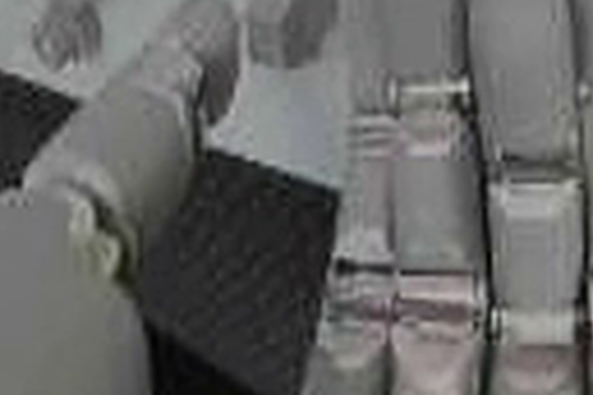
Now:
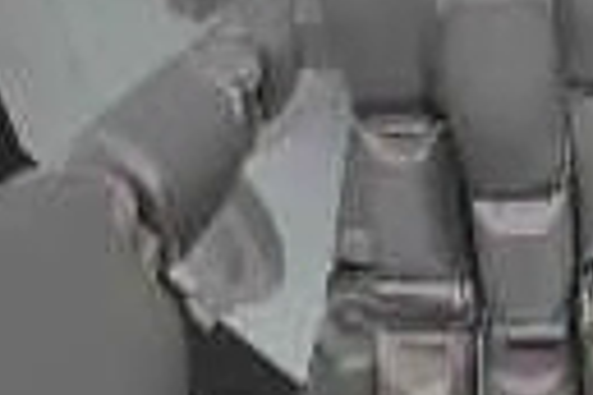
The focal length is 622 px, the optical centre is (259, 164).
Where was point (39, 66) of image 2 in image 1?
out of view
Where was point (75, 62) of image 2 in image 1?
out of view
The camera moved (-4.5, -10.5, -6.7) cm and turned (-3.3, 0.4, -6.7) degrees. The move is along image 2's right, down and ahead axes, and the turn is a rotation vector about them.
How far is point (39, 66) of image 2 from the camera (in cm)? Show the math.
Match in image 1: out of view, so can't triangulate
Depth by eye: about 30.2 cm
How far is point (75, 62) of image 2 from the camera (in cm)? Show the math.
Match in image 1: out of view, so can't triangulate
Depth by eye: about 26.8 cm
